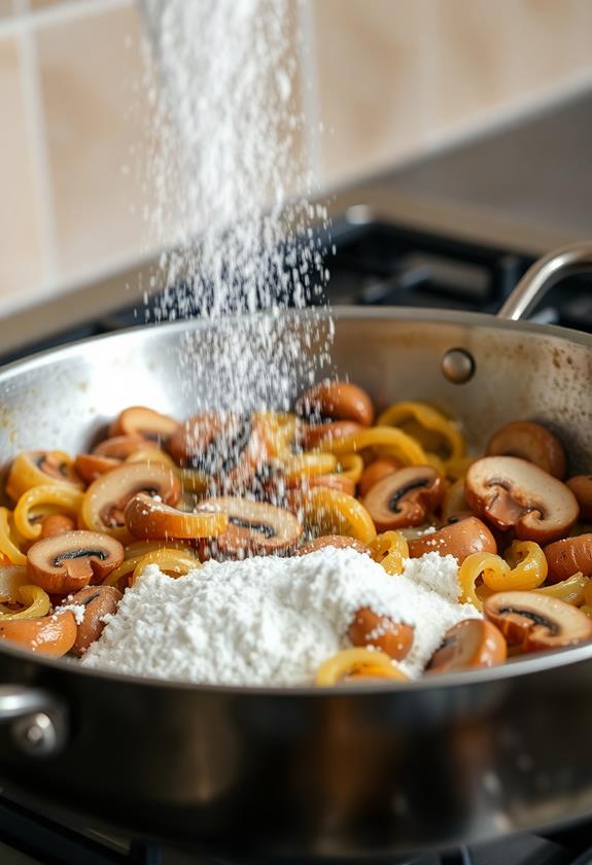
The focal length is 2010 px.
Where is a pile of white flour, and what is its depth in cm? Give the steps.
Position in the image: (271, 618)
Edge pixels: (89, 649), (456, 593)
Size in pixels = √((456 - 89)² + (649 - 593)²) = 371 px
Physical size ≈ 13.1 cm
Depth = focal length × physical size / size in pixels = 2010 × 13.1 / 371 = 71.0 cm
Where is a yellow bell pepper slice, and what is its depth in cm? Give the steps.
Position in the image: (382, 441)
Edge pixels: (322, 442), (424, 451)
Size in pixels = √((424 - 322)² + (451 - 442)²) = 102 px
Physical size ≈ 4.5 cm
Depth = focal length × physical size / size in pixels = 2010 × 4.5 / 102 = 88.7 cm
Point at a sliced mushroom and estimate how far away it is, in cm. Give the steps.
Position in the image: (521, 498)
Edge pixels: (467, 473), (572, 523)
Size in pixels = √((572 - 467)² + (523 - 473)²) = 116 px
Physical size ≈ 4.8 cm
Depth = focal length × physical size / size in pixels = 2010 × 4.8 / 116 = 83.2 cm
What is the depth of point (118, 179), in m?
1.097
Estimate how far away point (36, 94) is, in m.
1.036
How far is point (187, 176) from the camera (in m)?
1.046
